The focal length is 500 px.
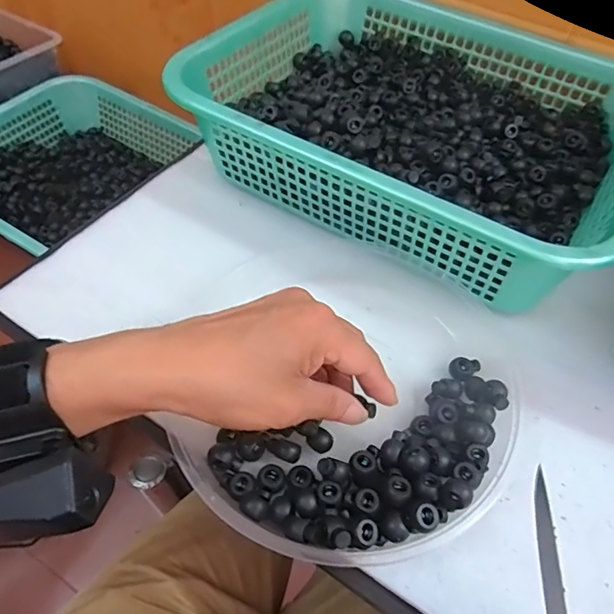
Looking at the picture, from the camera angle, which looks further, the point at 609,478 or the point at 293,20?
the point at 293,20

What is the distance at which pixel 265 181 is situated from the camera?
0.45 m

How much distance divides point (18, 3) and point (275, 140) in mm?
1010

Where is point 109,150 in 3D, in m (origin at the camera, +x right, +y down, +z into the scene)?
(-0.313, -0.248, 0.815)

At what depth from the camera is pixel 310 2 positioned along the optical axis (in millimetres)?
535

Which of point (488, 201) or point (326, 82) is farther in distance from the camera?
point (326, 82)

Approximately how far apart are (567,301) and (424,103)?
0.25 meters

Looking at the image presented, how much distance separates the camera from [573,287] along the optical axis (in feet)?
1.35

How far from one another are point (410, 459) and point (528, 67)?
421 millimetres

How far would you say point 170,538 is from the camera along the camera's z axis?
1.554 ft

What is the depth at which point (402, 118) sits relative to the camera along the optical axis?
50.1cm

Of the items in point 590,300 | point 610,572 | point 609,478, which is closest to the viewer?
point 610,572

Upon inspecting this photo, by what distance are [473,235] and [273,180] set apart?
0.594 feet

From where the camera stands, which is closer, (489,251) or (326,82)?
(489,251)

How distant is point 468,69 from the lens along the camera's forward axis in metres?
0.53

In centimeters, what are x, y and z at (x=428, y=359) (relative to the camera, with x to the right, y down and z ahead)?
(9.3, 4.0, 37.5)

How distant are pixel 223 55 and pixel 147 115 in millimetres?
367

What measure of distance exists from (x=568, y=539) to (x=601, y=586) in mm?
29

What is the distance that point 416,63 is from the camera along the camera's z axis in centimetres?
54.1

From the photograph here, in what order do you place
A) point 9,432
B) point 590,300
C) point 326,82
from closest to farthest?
point 9,432
point 590,300
point 326,82

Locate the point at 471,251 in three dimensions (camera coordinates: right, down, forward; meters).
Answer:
(0.119, -0.039, 0.358)

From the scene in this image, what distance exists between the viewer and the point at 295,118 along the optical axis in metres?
0.45

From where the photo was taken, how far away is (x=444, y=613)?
275 millimetres
